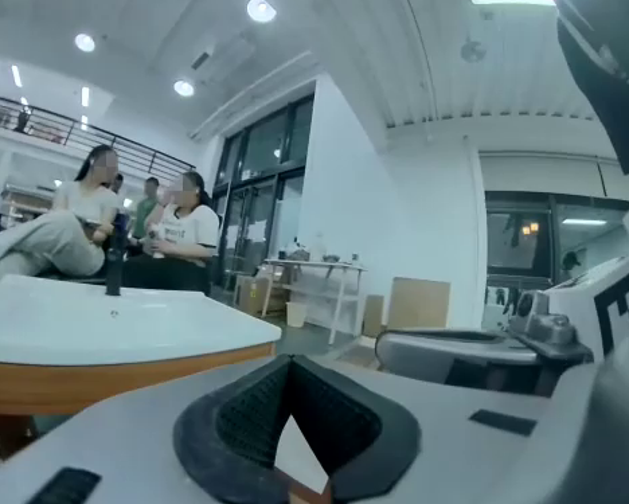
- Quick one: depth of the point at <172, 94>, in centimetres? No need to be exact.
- around 394 centimetres
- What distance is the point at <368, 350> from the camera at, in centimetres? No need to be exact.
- around 198 centimetres
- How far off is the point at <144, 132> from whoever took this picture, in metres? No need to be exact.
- around 4.05 metres
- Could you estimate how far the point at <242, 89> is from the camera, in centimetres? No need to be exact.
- around 418 centimetres
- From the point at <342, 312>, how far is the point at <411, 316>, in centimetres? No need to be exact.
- around 77 centimetres
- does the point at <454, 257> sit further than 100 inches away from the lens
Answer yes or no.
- no
